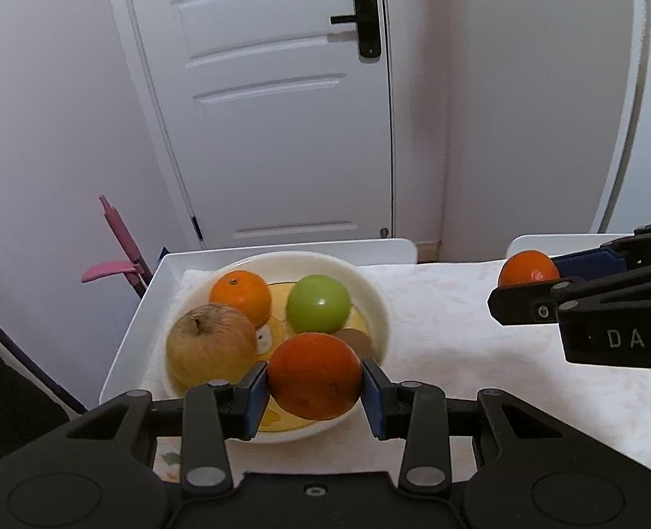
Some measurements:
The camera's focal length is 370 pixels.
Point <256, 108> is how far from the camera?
1106 mm.
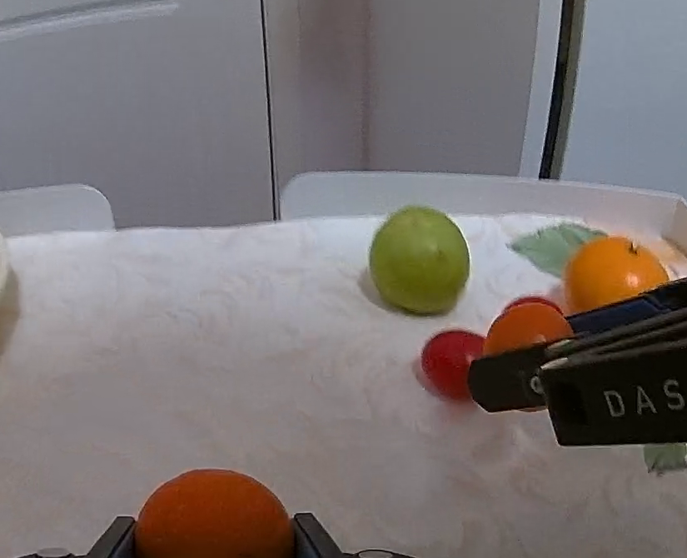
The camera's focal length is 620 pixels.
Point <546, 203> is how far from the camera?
381 mm.
